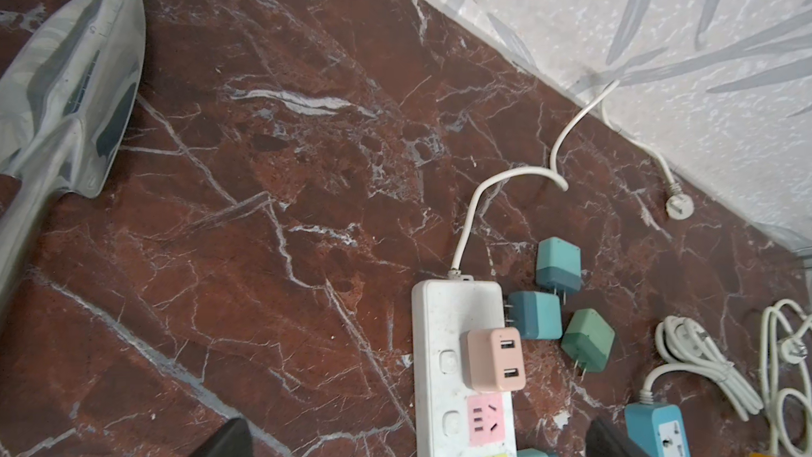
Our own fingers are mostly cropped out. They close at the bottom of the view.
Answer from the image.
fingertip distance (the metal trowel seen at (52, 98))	30 cm
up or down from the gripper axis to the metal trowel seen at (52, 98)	up
